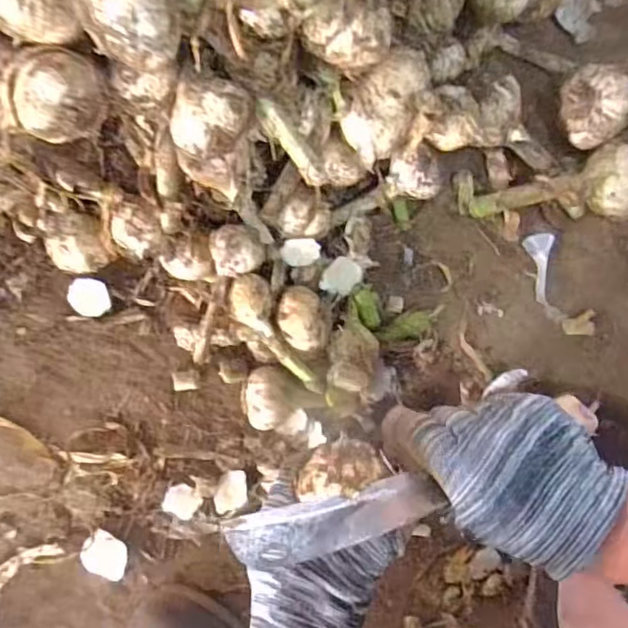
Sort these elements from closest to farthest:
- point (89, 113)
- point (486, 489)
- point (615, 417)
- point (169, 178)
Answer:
1. point (486, 489)
2. point (89, 113)
3. point (169, 178)
4. point (615, 417)

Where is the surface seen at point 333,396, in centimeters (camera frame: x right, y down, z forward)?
(1.6, 6.8, 46.1)

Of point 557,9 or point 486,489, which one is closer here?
point 486,489

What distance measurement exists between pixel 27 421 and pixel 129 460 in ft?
0.29

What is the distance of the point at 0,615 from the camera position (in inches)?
18.75

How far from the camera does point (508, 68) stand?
1.814 feet

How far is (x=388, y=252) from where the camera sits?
512 millimetres

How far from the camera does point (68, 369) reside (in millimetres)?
484

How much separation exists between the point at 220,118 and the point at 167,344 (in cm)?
20.8

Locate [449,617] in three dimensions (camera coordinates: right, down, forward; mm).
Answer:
(121, 271, 490)

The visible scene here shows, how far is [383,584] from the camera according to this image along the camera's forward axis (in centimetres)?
49.9

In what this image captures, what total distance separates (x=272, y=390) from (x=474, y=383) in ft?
0.60

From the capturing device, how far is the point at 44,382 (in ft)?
1.59

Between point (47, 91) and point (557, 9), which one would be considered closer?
point (47, 91)

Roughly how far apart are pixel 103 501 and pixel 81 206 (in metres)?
0.24

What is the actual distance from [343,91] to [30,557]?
0.45 meters

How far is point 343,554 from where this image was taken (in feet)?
0.92

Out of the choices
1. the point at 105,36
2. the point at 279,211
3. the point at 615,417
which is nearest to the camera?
the point at 105,36

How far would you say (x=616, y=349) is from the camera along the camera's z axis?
530 mm

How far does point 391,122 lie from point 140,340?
266 mm

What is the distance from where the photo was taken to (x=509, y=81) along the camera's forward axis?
1.558 ft

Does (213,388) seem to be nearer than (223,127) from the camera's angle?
No

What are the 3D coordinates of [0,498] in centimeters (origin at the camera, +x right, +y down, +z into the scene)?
(-25.7, 15.3, 47.7)
